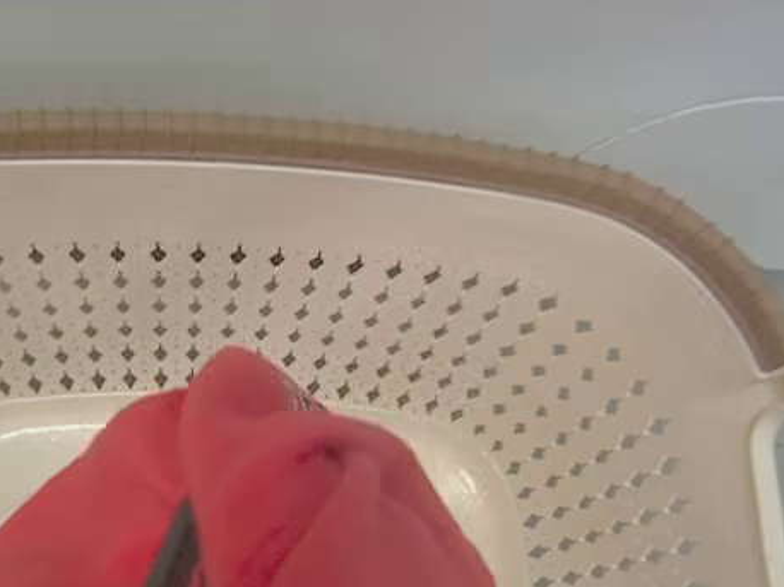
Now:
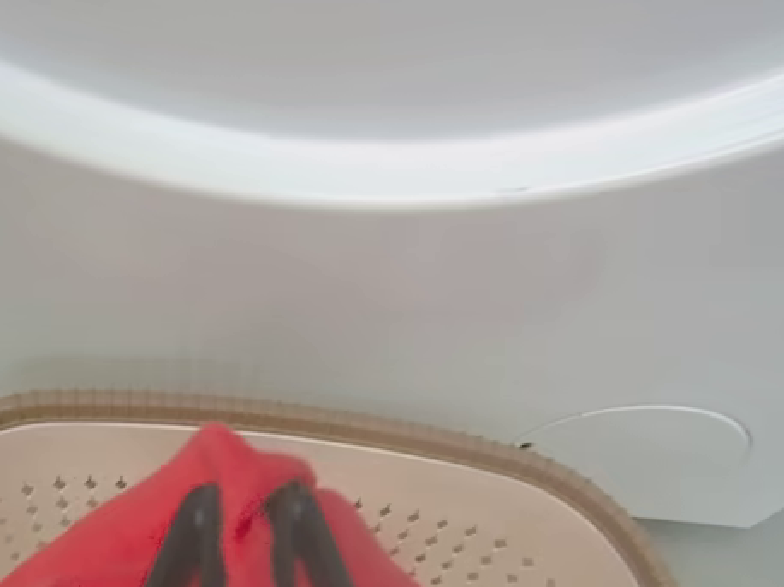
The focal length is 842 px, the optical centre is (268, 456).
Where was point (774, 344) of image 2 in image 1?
out of view
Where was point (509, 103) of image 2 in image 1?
out of view
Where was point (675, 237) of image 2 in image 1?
out of view
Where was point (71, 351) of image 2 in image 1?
out of view
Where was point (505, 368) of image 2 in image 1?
[560, 47]
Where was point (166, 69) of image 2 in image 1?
out of view
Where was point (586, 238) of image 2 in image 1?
out of view
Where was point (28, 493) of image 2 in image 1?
out of view
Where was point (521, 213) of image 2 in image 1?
out of view
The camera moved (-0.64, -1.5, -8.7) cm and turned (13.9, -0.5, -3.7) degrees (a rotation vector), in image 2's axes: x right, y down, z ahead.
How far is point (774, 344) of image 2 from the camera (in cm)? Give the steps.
In image 1: out of view, so can't triangulate
Depth ≈ 32.2 cm
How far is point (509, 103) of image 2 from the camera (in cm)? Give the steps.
In image 1: out of view, so can't triangulate
Depth ≈ 25.6 cm
